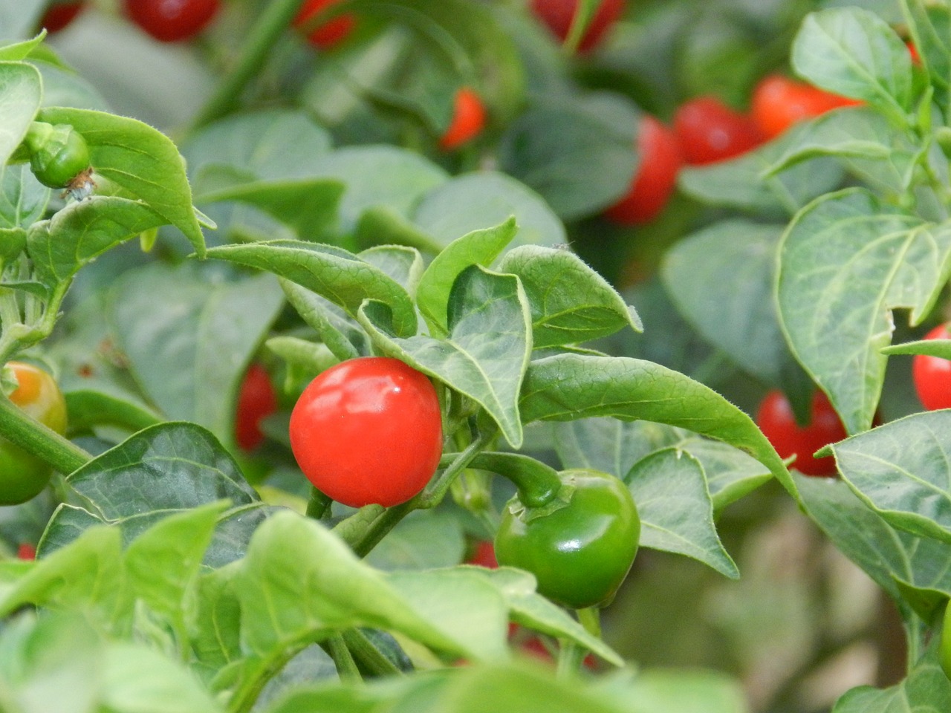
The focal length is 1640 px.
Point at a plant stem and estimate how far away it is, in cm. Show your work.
Position in the image: (400, 512)
Edge pixels: (347, 544), (489, 435)
Size in pixels = √((489 − 347)² + (544 − 435)²) = 179 px
Physical size ≈ 2.8 cm
Distance = focal length × physical size / size in pixels = 1640 × 2.8 / 179 = 25.7 cm
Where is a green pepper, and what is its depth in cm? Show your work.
Position in the image: (570, 535)
Edge pixels: (475, 465), (627, 571)
Size in pixels = √((627 − 475)² + (571 − 465)²) = 185 px
Physical size ≈ 2.9 cm
Distance = focal length × physical size / size in pixels = 1640 × 2.9 / 185 = 25.7 cm
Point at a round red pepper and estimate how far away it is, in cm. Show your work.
Position in the image: (368, 431)
Edge pixels: (294, 454), (440, 411)
Size in pixels = √((440 − 294)² + (454 − 411)²) = 152 px
Physical size ≈ 2.3 cm
Distance = focal length × physical size / size in pixels = 1640 × 2.3 / 152 = 24.8 cm
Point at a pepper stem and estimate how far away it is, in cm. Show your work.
Position in the image: (521, 475)
Edge pixels: (444, 455), (557, 492)
Size in pixels = √((557 − 444)² + (492 − 455)²) = 119 px
Physical size ≈ 1.9 cm
Distance = focal length × physical size / size in pixels = 1640 × 1.9 / 119 = 26.2 cm
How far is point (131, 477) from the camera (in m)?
0.260
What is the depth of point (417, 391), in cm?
24.3
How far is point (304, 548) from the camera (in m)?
0.203
